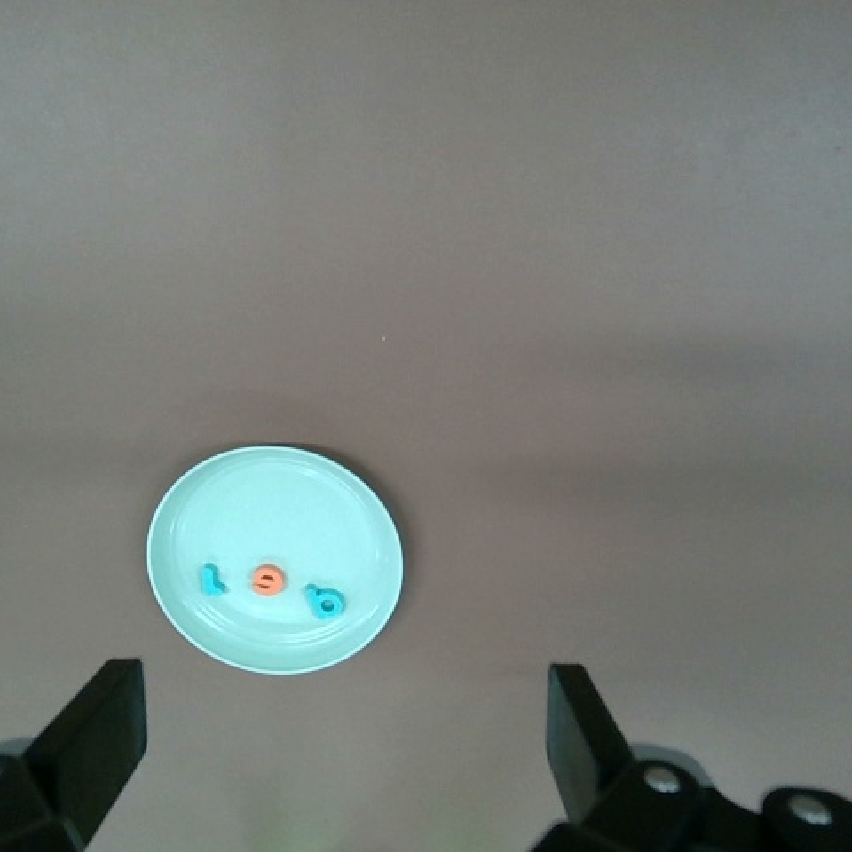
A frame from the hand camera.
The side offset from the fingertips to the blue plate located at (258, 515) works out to 9.6 cm left.
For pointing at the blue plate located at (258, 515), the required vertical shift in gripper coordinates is down.
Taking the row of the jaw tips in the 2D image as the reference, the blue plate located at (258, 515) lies above it.
